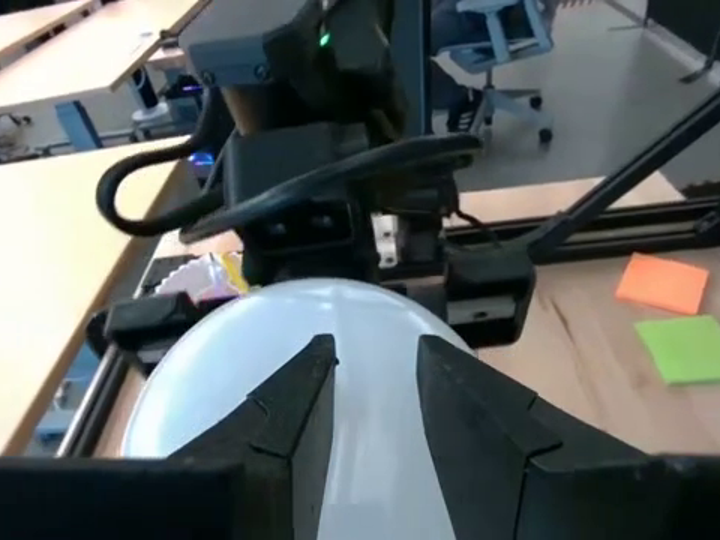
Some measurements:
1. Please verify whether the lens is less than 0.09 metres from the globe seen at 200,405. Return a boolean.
False
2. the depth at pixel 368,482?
0.116 metres
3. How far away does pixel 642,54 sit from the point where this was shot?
2.878 metres
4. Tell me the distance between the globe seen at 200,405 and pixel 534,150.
2.449 metres
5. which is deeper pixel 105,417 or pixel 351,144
Pixel 105,417
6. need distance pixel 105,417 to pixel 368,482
0.497 metres
